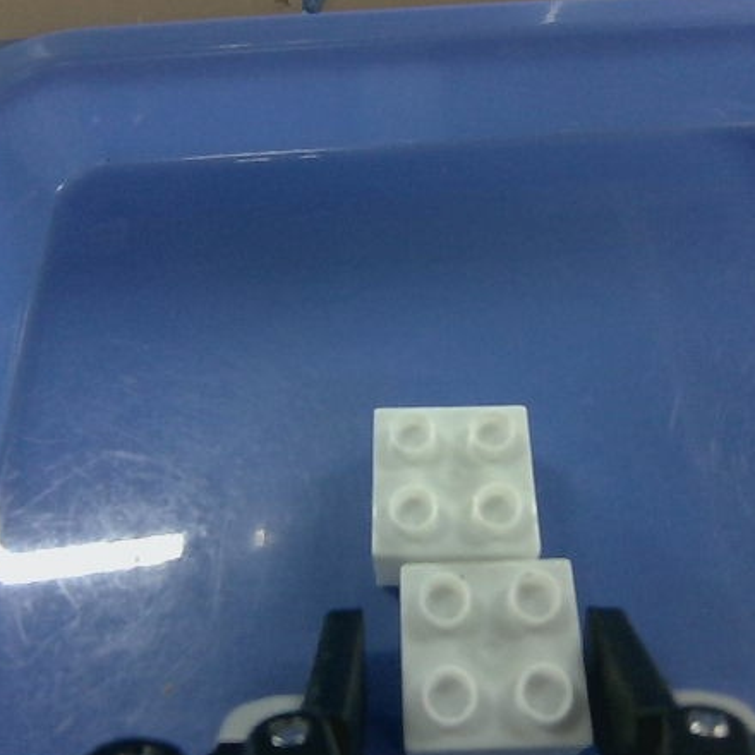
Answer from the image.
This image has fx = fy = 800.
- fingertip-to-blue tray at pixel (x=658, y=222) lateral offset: 2.1 inches right
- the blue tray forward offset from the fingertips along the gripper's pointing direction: 2.7 inches
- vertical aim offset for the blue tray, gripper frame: 3.6 inches up
